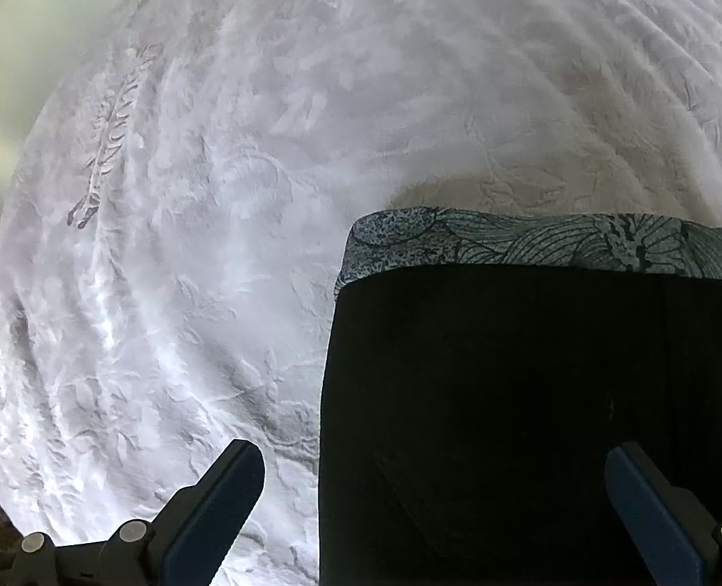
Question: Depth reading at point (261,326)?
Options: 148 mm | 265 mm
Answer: 265 mm

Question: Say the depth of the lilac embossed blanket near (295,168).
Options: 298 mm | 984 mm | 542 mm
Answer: 298 mm

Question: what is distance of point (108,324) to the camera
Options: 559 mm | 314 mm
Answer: 314 mm

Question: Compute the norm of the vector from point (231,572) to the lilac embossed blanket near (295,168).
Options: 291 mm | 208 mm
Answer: 291 mm

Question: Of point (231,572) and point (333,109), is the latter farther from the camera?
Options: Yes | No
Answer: Yes

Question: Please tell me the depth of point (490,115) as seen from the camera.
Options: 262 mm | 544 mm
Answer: 262 mm

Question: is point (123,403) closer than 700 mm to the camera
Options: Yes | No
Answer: Yes

